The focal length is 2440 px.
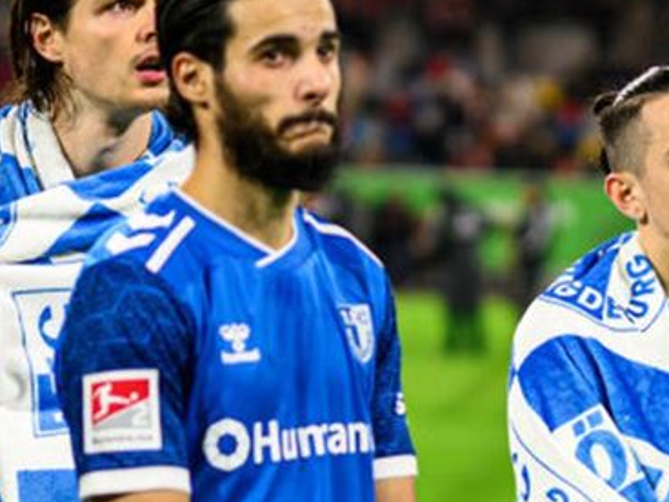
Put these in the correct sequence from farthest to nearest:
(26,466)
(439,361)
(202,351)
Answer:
1. (439,361)
2. (26,466)
3. (202,351)

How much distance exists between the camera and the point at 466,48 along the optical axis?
4192cm

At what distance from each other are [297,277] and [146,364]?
261mm

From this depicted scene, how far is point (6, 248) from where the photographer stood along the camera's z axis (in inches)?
169

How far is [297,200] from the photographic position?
3.54 m

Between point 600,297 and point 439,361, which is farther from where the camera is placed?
point 439,361

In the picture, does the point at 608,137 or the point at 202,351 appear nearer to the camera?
the point at 202,351

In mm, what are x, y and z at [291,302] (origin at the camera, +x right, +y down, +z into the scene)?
(-59, 73, 3459)

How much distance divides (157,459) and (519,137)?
118ft

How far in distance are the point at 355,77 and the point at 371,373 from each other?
3719 cm

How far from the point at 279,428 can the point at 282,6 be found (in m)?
0.60

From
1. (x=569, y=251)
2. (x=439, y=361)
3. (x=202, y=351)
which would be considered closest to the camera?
(x=202, y=351)

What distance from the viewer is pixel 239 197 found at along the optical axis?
349 cm

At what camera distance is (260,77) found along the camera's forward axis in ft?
11.4

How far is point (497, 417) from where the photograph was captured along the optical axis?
21.5m

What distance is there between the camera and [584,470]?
14.1 ft

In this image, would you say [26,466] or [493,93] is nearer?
[26,466]

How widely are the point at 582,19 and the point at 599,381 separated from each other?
126ft

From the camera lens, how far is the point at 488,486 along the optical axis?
16.9 meters

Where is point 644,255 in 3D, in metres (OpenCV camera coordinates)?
(0.58, 0.01, 4.54)

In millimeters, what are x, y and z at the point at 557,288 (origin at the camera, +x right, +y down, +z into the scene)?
(415, 69, 4567)

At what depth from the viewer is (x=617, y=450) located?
14.1 ft

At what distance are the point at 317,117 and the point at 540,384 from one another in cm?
110
